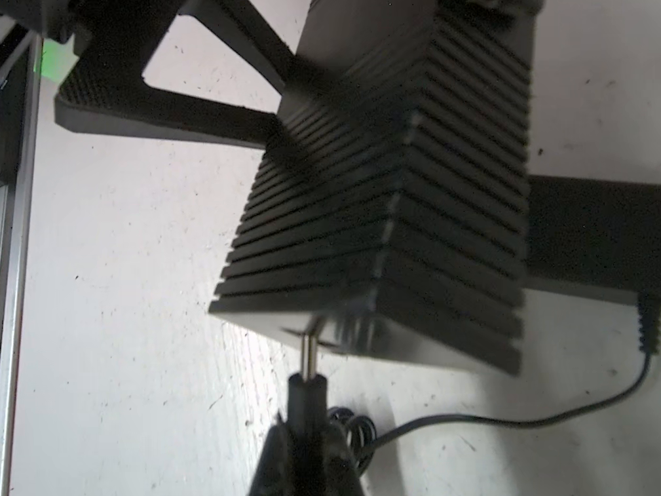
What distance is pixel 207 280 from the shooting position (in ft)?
0.716

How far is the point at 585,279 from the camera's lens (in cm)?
15.0

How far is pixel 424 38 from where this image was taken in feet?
0.232

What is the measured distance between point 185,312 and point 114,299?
46mm

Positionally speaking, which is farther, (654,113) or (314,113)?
(654,113)

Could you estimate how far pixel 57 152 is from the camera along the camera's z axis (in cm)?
27.6

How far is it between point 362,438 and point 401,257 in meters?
0.134

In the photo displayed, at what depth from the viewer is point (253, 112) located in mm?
124

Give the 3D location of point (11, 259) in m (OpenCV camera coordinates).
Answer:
(-0.195, 0.006, 0.262)

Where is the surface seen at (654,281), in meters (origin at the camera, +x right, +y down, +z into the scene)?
(0.099, 0.008, 0.144)

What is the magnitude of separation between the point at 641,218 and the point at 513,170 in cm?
10.2

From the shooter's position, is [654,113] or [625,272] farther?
[654,113]

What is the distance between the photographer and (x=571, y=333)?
169 millimetres

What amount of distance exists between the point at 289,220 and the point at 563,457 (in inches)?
5.12

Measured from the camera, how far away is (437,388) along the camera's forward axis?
17.7cm

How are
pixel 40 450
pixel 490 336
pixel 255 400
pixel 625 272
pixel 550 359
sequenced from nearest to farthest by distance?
pixel 490 336
pixel 625 272
pixel 550 359
pixel 255 400
pixel 40 450

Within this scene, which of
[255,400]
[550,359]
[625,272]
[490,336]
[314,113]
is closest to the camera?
[490,336]

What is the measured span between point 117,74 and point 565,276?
14.8 cm

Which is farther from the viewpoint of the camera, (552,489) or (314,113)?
(552,489)

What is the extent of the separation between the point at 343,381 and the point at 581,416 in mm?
83

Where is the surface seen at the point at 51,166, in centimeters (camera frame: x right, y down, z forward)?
(-18.2, -5.0, 27.4)

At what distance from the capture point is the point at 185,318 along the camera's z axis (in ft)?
0.710

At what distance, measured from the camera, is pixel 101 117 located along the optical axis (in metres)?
0.106
